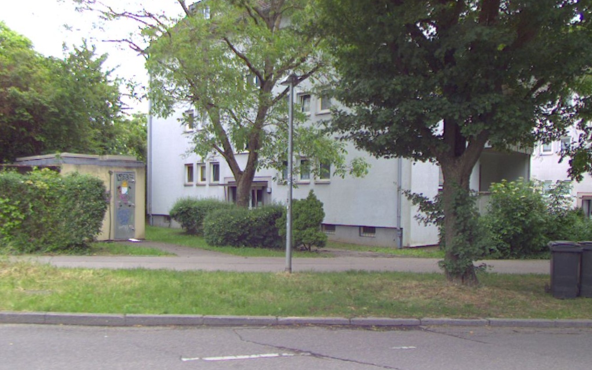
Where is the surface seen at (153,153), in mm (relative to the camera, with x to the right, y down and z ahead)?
(-8280, -1741, 32598)

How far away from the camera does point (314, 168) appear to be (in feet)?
66.0

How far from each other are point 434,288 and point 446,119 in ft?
8.63

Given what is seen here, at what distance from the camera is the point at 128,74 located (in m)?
16.8

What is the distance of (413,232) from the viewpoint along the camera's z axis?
21.2m

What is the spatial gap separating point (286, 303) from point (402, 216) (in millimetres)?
13455

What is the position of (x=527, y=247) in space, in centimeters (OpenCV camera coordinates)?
(759, 201, 1939)

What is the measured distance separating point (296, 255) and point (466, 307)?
7196mm

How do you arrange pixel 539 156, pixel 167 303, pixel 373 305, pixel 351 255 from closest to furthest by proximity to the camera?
pixel 167 303 < pixel 373 305 < pixel 351 255 < pixel 539 156

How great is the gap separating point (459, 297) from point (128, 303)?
4914mm

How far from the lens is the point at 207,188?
29016 millimetres

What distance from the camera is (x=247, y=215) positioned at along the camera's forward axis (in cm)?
1817

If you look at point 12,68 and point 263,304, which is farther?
point 12,68

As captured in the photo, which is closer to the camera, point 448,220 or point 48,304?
point 48,304

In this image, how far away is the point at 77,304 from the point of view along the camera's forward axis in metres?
7.39

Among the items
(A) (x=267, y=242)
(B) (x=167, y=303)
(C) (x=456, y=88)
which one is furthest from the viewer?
(A) (x=267, y=242)

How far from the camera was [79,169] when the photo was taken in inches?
575

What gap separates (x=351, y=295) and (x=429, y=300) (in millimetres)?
1158

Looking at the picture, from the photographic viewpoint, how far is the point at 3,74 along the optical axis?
19.9 metres

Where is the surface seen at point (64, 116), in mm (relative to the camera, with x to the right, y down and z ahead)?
(-9085, -2593, 21851)

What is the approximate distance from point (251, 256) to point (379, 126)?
5.97 metres

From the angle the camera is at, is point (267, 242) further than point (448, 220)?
Yes

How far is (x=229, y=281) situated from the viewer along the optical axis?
923 cm
